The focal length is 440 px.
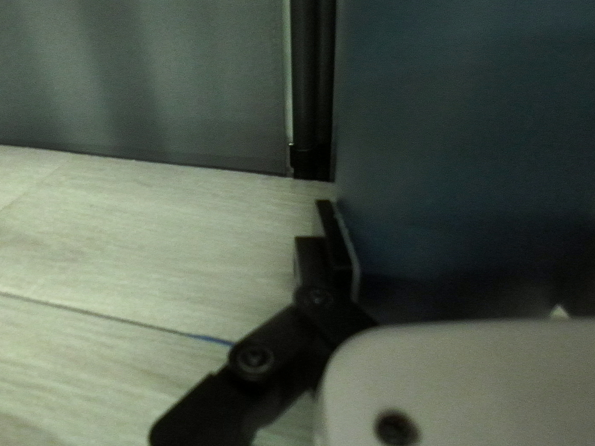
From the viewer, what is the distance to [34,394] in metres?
0.183

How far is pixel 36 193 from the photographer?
30.1 centimetres

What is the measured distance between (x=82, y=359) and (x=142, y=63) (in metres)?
0.251

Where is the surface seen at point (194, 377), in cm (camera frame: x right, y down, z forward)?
(-4.4, 6.6, 19.0)

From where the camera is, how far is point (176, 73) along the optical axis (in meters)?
0.356

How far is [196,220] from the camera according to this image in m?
0.276

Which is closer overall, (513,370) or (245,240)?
(513,370)

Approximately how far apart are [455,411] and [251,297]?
0.163 meters

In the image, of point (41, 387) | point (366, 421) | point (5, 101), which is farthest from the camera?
point (5, 101)

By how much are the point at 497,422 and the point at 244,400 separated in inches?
1.92

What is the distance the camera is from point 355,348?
0.267 feet

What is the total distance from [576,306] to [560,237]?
3.8cm

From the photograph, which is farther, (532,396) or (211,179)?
(211,179)

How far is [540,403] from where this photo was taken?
7.1 cm

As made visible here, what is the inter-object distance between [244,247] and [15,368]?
0.126 meters

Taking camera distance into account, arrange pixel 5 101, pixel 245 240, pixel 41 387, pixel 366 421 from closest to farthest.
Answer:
pixel 366 421, pixel 41 387, pixel 245 240, pixel 5 101

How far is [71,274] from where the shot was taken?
23.9 centimetres

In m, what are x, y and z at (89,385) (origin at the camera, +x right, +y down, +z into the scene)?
(-0.089, 0.070, 0.186)

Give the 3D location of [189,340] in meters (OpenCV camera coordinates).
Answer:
(-0.050, 0.055, 0.205)

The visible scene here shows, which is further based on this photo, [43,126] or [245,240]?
[43,126]

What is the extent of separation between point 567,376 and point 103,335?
0.191m

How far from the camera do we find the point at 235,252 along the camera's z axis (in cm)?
25.3

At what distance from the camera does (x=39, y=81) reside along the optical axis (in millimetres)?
380
